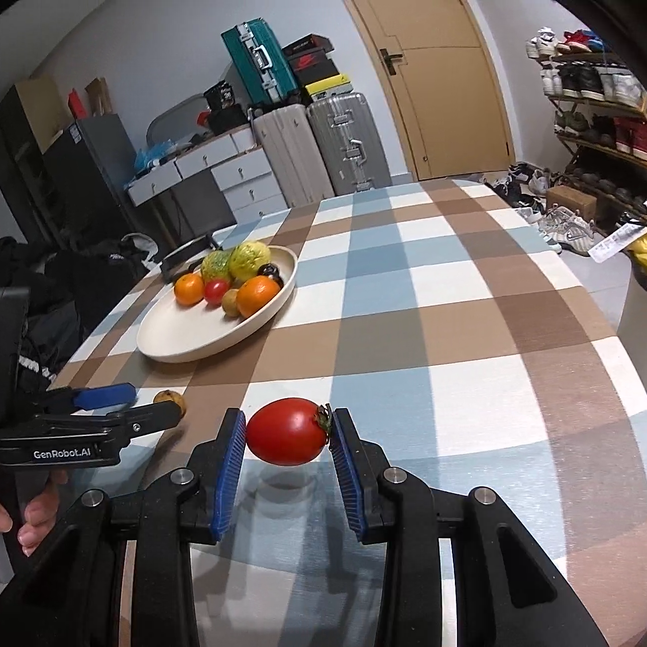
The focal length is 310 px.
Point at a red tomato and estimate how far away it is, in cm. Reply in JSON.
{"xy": [287, 434], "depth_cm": 11.4}
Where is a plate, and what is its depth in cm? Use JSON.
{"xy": [173, 333], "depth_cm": 33.4}
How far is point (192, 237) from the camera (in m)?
2.352
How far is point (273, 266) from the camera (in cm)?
32.2
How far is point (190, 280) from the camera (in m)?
0.358
